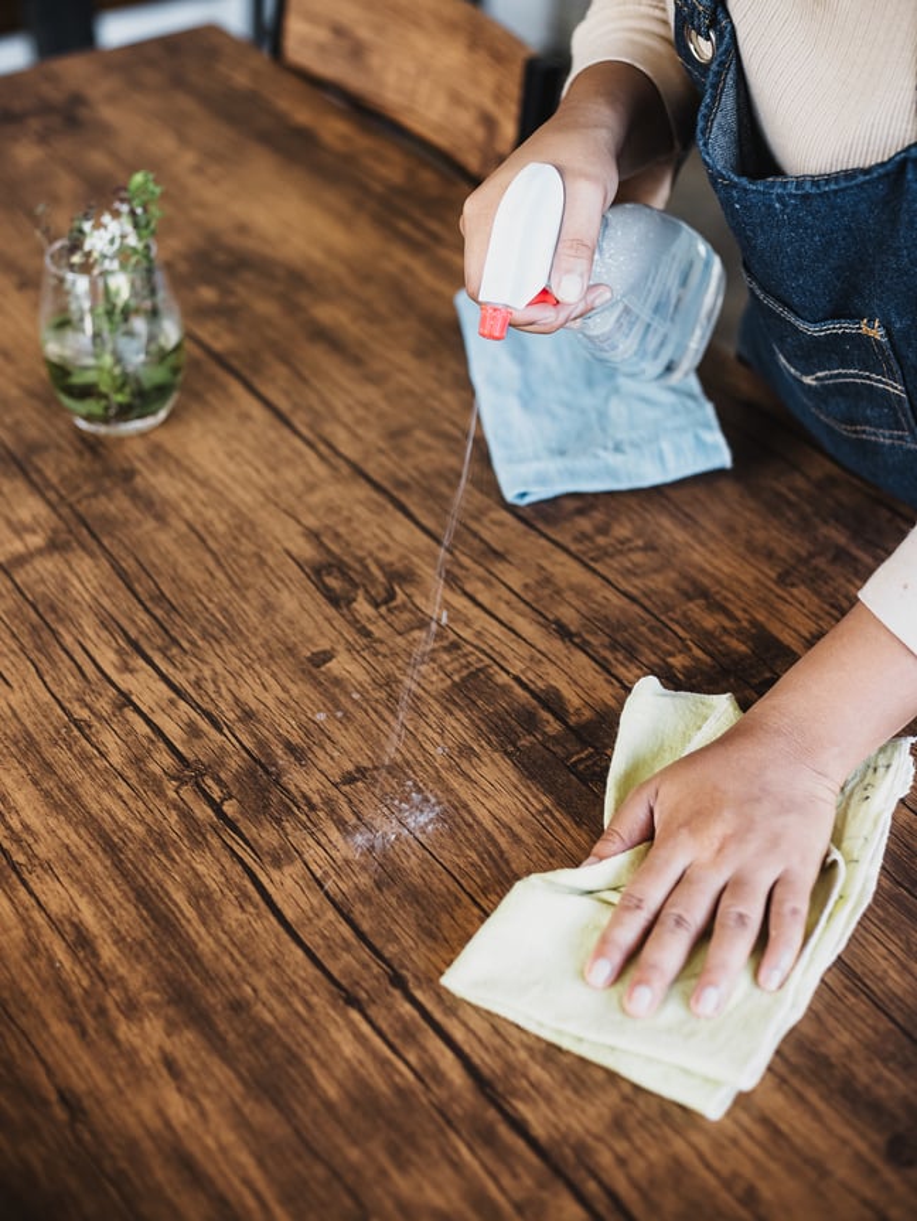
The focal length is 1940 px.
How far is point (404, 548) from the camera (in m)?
1.210
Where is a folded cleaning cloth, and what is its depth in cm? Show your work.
Position in the image: (583, 419)
Edge pixels: (473, 382), (730, 464)
Size in the image = sqrt((730 - 473)^2 + (464 - 382)^2) = 270 px
Physical size ≈ 18.0 cm
Distance from the camera = focal length * physical size / size in the image = 1940 * 18.0 / 270 = 129.3 cm
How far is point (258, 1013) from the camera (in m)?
0.962
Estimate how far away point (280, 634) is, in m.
1.147
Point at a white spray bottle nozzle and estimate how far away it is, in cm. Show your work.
Position in the image: (521, 245)
Edge pixels: (491, 338), (546, 164)
Size in the image = sqrt((546 - 491)^2 + (338 - 164)^2) = 182 px
Physical size ≈ 10.3 cm
Distance from the camera = focal length * physical size / size in the image = 1940 * 10.3 / 182 = 109.8 cm
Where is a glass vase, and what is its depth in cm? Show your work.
Position in the image: (111, 344)
Edge pixels: (65, 241), (142, 432)
Size in the image = sqrt((142 - 65)^2 + (432 - 241)^2) = 206 px
Physical size ≈ 13.2 cm
Distance from the camera = focal length * physical size / size in the image = 1940 * 13.2 / 206 = 124.3 cm
